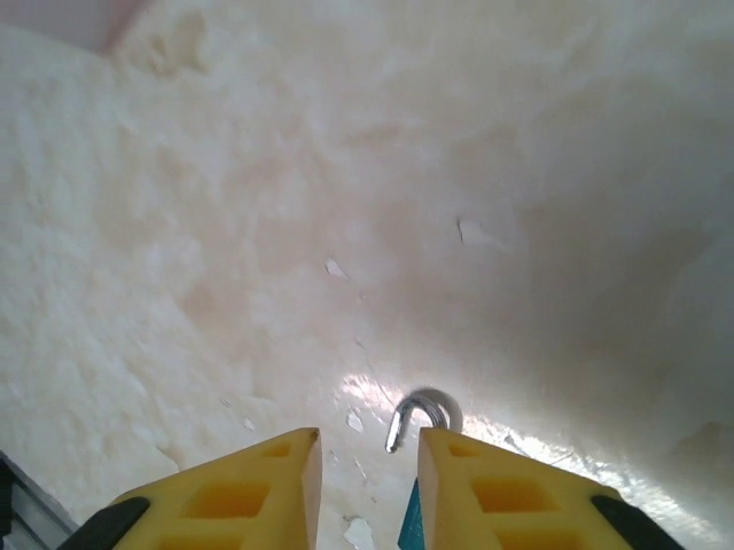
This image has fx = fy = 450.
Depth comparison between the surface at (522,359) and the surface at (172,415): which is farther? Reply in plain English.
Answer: The surface at (172,415), by depth.
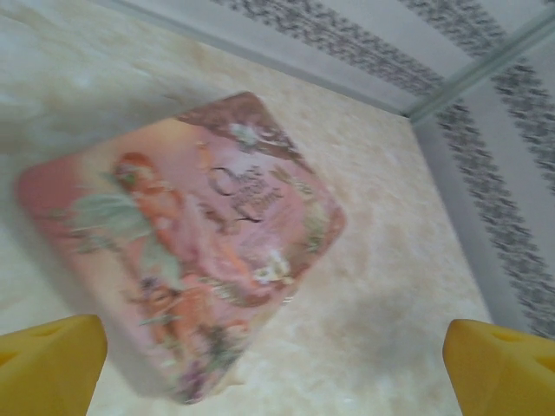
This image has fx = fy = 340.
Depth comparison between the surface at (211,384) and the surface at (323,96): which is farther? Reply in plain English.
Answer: The surface at (323,96), by depth.
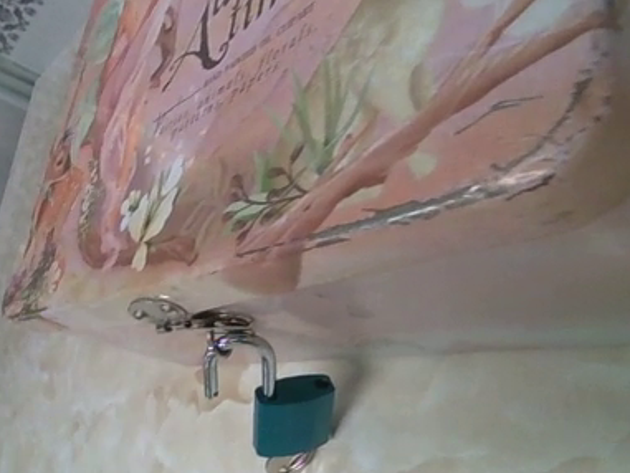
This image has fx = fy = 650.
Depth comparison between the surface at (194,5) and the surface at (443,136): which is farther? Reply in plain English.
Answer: The surface at (194,5), by depth.
